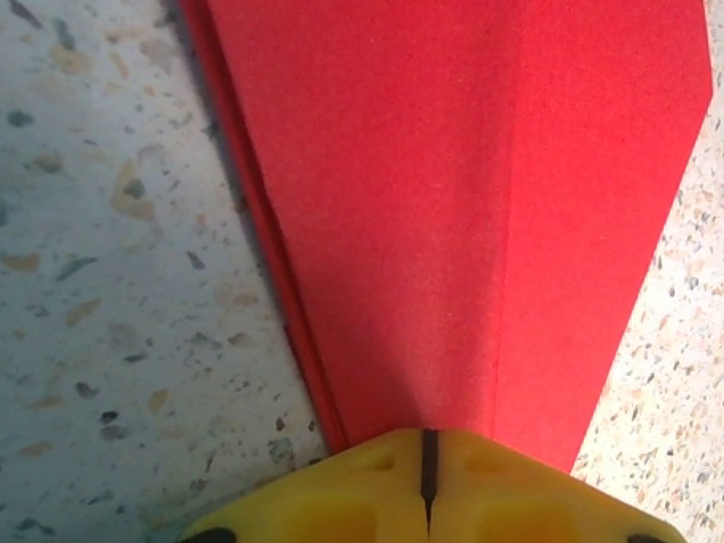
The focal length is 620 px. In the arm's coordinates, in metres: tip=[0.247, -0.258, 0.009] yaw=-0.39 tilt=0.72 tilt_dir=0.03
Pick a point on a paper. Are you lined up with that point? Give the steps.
Paper: pixel (454, 142)
Spot straight below the gripper: (417, 455)
Offset right in the picture ≈ 0.003 m
Offset up in the picture ≈ 0.048 m
Picture right, in the arm's axes = (cos(yaw), sin(yaw)) = (cos(-0.39), sin(-0.39)) = (0.925, -0.380)
Picture up, in the arm's axes = (-sin(yaw), cos(yaw)) = (0.380, 0.925)
Move = offset right × picture right + offset up × picture up = 0.003 × (0.925, -0.380) + 0.048 × (0.380, 0.925) = (0.021, 0.043) m
Goal = tip + move = (0.247, -0.258) + (0.021, 0.043) = (0.268, -0.215) m
Distance to move = √(0.021² + 0.043²) = 0.048 m
Lined up (within 0.02 m)? 0.048 ≥ 0.02, so no
